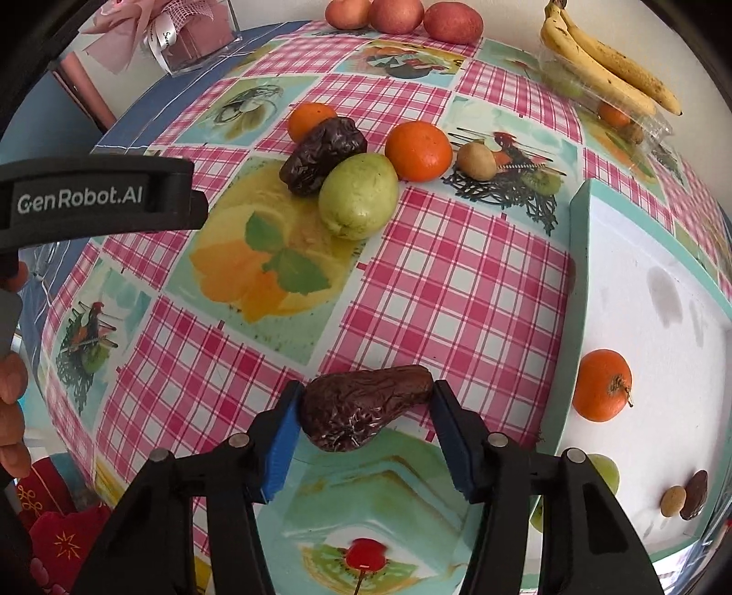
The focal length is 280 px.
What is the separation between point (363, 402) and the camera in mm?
102

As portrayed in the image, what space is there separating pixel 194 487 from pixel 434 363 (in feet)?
0.365

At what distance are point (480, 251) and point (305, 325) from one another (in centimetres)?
10.0

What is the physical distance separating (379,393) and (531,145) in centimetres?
20.9

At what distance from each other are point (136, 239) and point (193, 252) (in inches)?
3.05

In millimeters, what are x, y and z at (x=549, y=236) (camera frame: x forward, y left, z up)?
(141, -113, 48)

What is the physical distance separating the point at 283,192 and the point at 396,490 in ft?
0.591

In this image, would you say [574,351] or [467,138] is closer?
[574,351]

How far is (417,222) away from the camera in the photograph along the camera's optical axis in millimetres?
149

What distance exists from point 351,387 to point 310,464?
50mm

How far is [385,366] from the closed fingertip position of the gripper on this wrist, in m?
0.015

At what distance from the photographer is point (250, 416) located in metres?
0.127

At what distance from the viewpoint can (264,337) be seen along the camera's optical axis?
0.452ft

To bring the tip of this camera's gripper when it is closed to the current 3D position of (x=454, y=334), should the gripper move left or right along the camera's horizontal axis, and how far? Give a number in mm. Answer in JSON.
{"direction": "right", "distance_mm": 43}

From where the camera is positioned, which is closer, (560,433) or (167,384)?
(560,433)

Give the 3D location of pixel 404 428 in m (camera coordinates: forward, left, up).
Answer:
(0.122, -0.018, -0.053)

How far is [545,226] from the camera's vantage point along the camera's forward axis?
14.3 centimetres

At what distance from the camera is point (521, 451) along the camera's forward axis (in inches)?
2.64

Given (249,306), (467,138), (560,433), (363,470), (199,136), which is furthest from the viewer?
(199,136)

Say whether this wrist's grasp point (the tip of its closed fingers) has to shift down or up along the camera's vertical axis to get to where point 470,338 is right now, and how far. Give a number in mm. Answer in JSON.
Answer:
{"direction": "up", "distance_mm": 25}

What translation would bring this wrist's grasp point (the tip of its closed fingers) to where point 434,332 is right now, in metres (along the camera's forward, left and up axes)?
(0.003, -0.033, 0.028)

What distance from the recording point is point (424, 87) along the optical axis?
18.1cm

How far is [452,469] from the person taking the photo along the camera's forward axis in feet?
0.264

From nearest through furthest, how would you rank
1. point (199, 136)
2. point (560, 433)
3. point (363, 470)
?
1. point (560, 433)
2. point (363, 470)
3. point (199, 136)

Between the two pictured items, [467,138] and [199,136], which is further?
[199,136]

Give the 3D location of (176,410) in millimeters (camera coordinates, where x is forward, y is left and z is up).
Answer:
(127, 107, -55)

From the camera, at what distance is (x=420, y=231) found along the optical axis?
147mm
